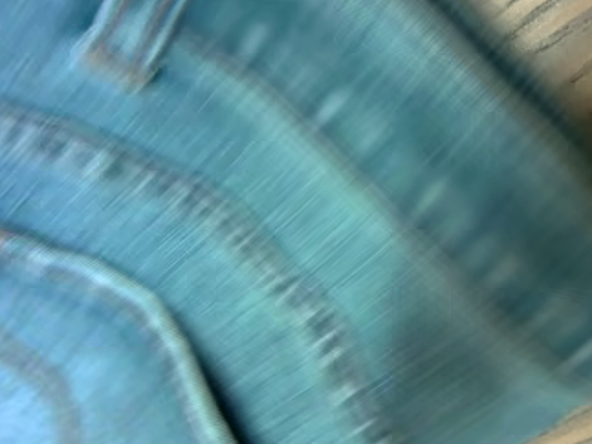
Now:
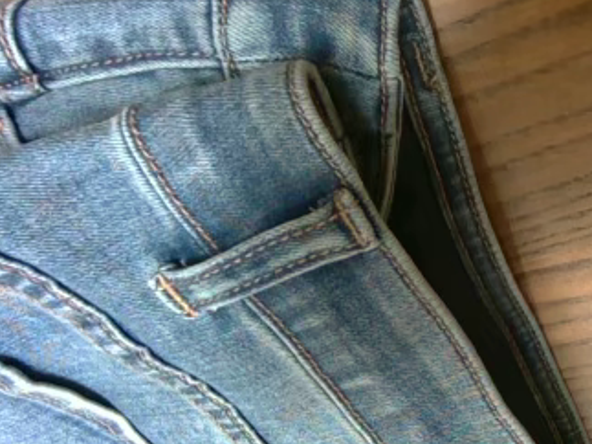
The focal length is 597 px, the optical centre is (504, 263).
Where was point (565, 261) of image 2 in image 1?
out of view
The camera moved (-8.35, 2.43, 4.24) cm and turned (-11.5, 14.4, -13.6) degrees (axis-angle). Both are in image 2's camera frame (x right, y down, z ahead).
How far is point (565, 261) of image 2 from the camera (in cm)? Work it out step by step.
Same point in image 1: out of view, so can't triangulate
Depth ~ 17.1 cm
